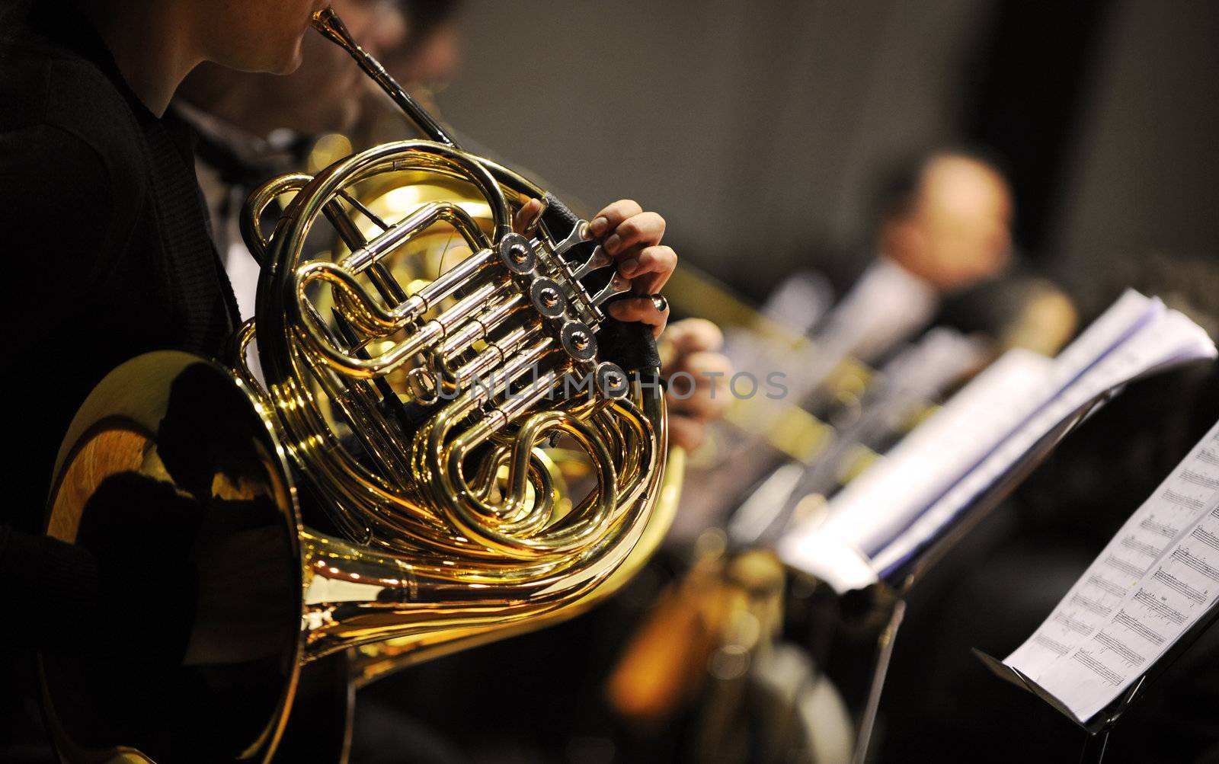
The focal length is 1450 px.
Find the depth of the sheet music page located at [918, 469]. -> 4.0 ft
